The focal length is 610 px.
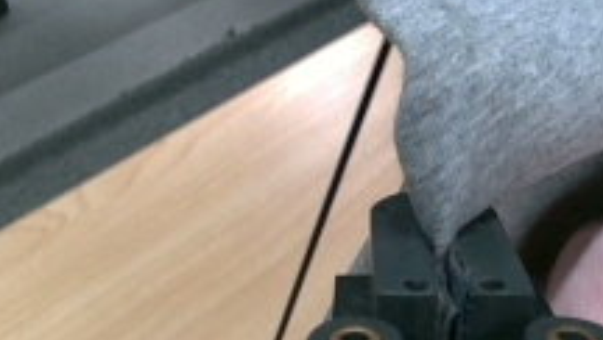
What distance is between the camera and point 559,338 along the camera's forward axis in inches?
2.68

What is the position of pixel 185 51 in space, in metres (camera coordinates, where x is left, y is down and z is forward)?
(0.266, -0.276, 1.478)

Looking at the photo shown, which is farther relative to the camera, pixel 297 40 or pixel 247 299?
pixel 297 40

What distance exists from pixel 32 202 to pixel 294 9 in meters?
0.768

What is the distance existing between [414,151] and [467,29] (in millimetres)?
21

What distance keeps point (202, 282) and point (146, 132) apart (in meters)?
1.035

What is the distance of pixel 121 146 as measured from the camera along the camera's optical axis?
1.280 m

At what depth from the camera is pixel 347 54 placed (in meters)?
0.430

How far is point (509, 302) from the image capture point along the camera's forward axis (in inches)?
3.01

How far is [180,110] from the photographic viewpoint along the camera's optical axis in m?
1.338

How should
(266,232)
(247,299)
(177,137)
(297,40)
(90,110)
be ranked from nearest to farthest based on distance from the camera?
(247,299), (266,232), (177,137), (90,110), (297,40)

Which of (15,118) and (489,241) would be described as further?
(15,118)

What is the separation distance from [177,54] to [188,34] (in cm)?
7.6

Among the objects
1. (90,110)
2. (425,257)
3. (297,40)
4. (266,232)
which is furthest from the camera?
(297,40)

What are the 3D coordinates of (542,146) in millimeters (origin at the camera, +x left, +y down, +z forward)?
(-41, -4, 99)

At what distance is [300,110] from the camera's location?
39.4cm

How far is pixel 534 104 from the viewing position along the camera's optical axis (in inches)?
3.69

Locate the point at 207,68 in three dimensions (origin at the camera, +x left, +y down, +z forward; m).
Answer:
(0.207, -0.230, 1.427)

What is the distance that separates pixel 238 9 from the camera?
158.2cm

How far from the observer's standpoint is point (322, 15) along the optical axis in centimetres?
153.6

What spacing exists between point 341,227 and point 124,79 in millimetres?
1201

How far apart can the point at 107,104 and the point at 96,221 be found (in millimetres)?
1080

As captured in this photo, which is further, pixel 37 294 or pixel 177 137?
pixel 177 137
